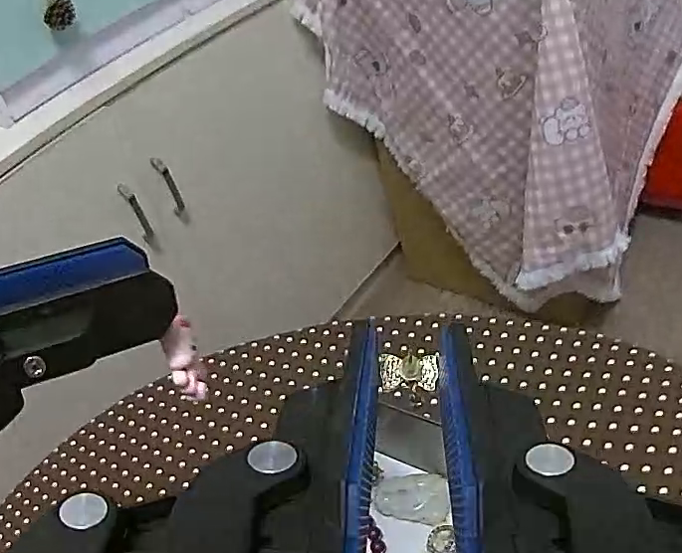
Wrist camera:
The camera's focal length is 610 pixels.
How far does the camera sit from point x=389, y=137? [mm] 1157 mm
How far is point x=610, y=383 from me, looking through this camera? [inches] 13.0 in
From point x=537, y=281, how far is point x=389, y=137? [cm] 40.7 cm
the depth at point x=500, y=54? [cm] 87.1 cm
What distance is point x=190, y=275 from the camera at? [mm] 1003 mm
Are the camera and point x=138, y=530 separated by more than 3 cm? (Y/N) Y
